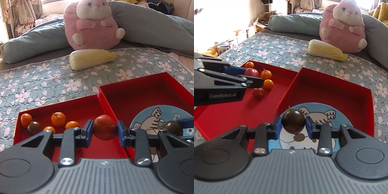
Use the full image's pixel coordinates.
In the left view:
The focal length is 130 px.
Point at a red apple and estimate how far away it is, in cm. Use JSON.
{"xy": [105, 129], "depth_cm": 14.1}
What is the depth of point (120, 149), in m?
0.27
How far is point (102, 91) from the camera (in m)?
0.32
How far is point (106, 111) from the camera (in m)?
0.31
